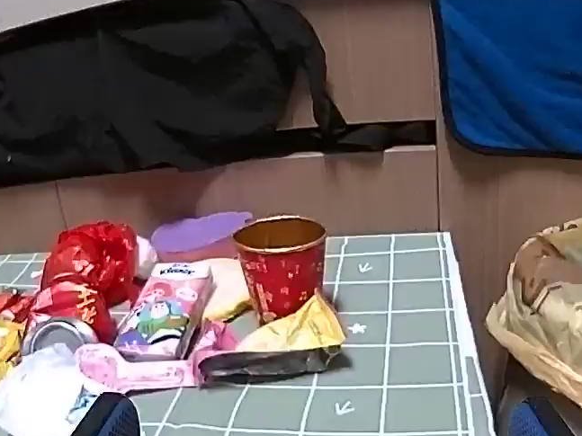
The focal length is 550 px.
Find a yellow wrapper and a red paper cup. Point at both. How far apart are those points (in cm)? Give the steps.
Yellow wrapper: at (301, 333), depth ~ 39.1 cm
Red paper cup: at (280, 265), depth ~ 39.9 cm
Offset in the image plane ~ 5.1 cm
Depth offset = 39.9 - 39.1 = 0.8 cm
Total distance = sqrt(offset in the image plane**2 + depth offset**2) = sqrt(5.1**2 + 0.8**2) = 5.2 cm
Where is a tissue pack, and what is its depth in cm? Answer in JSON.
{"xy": [170, 309], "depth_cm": 42.8}
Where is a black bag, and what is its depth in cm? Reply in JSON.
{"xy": [85, 98], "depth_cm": 54.2}
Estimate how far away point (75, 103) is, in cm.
54.5
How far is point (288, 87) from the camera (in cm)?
53.5
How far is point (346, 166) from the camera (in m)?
0.574
